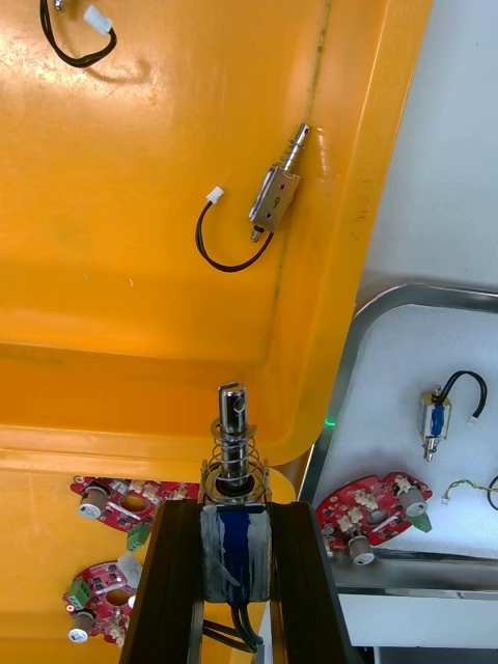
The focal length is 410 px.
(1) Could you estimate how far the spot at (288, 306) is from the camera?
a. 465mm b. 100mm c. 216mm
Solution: c
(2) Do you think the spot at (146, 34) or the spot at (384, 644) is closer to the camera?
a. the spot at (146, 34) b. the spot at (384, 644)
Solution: a
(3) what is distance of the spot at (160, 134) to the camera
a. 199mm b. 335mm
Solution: a
